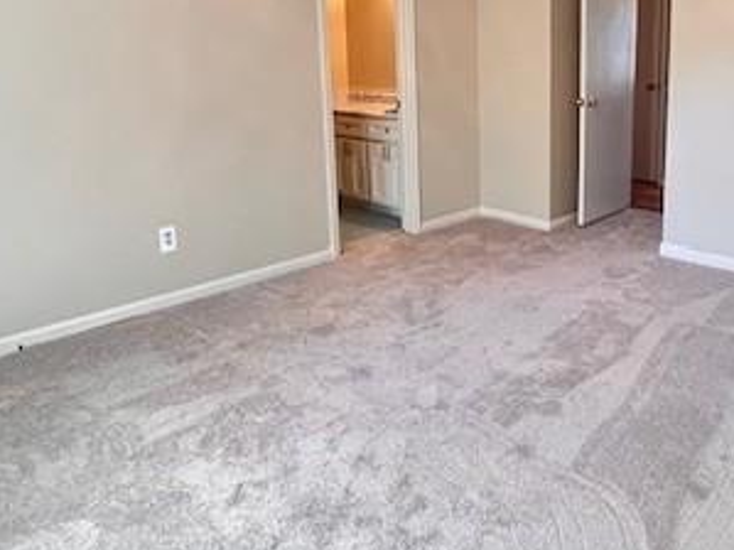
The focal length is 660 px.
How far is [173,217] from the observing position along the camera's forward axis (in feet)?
12.0

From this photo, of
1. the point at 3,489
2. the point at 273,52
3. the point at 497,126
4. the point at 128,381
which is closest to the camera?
the point at 3,489

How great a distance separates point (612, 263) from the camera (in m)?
3.80

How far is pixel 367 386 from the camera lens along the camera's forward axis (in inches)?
109

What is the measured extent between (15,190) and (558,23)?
3.20 metres

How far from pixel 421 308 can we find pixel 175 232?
1327mm

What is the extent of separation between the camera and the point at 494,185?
4812 mm

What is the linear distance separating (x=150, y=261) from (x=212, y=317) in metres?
0.44

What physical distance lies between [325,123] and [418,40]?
89 centimetres

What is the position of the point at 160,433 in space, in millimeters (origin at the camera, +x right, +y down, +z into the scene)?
(-672, 513, 2636)

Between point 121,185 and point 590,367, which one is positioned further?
point 121,185

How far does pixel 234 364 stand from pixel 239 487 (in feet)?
2.75

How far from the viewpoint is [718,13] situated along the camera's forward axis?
3140 millimetres

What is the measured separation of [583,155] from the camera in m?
4.34

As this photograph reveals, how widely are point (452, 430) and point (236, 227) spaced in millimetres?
1946

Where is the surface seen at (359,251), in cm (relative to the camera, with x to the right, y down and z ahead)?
(-1, -17, 436)

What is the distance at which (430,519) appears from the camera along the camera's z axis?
2.04 m

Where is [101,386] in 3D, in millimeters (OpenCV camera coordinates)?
(-996, 397, 3012)

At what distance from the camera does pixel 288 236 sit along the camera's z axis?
407cm

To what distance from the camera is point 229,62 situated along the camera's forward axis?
11.7ft

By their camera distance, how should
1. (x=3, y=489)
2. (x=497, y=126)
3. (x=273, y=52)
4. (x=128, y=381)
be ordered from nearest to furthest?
(x=3, y=489)
(x=128, y=381)
(x=273, y=52)
(x=497, y=126)

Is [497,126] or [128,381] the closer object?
[128,381]

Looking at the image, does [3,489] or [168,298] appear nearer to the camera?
[3,489]
